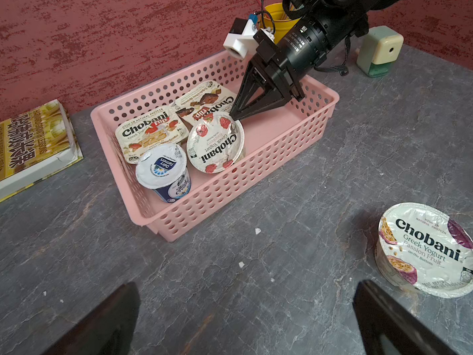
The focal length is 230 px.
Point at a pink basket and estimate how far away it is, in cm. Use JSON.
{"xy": [236, 181], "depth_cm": 32.3}
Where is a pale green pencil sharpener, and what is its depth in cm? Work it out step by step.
Location: (379, 50)
Edge pixels: (362, 43), (395, 60)
Apparent span = √((395 - 362)² + (60 - 43)²) = 37 px
Physical span ≈ 7.9 cm
Depth = focal length × physical span / apparent span = 230 × 7.9 / 37 = 49.1 cm
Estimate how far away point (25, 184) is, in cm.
39.6
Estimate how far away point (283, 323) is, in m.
0.256
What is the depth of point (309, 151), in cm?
40.2
